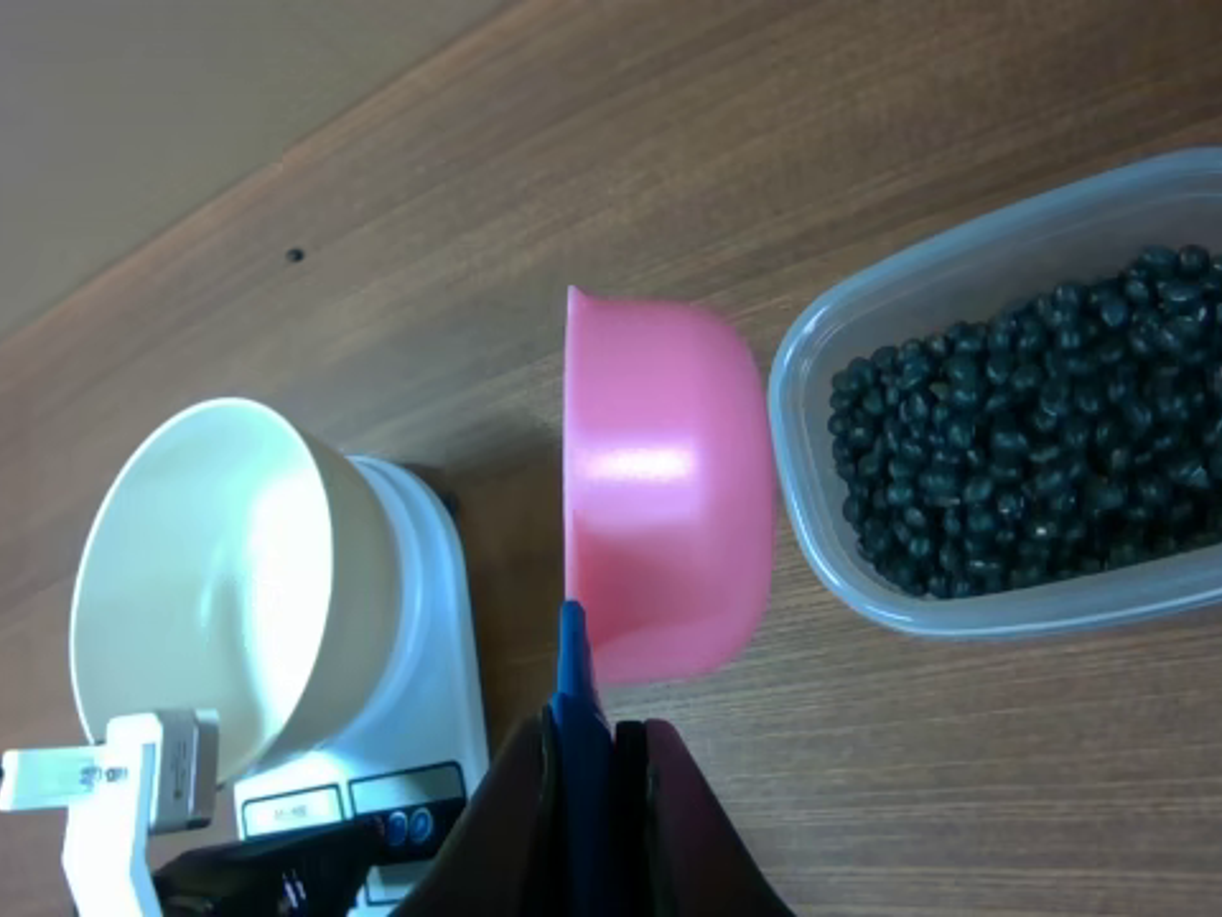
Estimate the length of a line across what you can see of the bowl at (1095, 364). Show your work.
Actual size ≈ 12.1 cm
Edges: (1049, 192), (1162, 612)
Apparent size = √((1162 - 1049)² + (612 - 192)²) = 435 px
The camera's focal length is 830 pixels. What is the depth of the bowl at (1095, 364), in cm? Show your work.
Distance = focal length · actual size / apparent size = 830 · 12.1 / 435 = 23.1 cm
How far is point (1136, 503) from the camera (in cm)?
22.7
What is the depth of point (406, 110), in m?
0.510
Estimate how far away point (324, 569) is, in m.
0.315
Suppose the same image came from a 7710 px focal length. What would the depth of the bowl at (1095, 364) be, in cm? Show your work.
Distance = focal length · actual size / apparent size = 7710 · 12.1 / 435 = 214.5 cm
